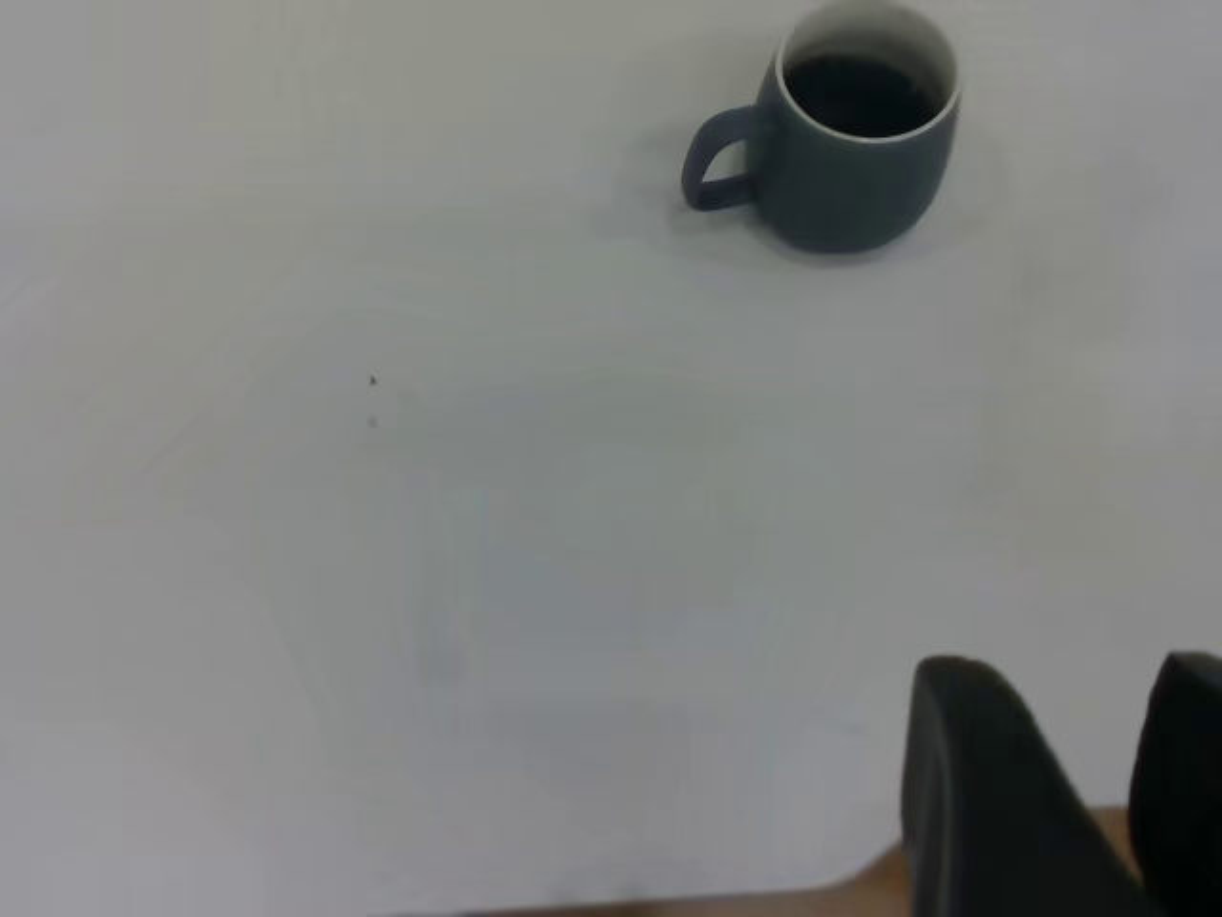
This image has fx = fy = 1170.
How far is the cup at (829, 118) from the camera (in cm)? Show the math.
Actual size ≈ 8.9 cm
Endpoints: (760, 92), (946, 162)
Size in the image = √((946 − 760)² + (162 − 92)²) = 199 px
Depth = focal length × actual size ÷ size in the image = 1170 × 8.9 ÷ 199 = 52.3 cm
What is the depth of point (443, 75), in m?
0.610
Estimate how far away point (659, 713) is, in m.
0.486
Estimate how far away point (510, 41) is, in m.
0.618
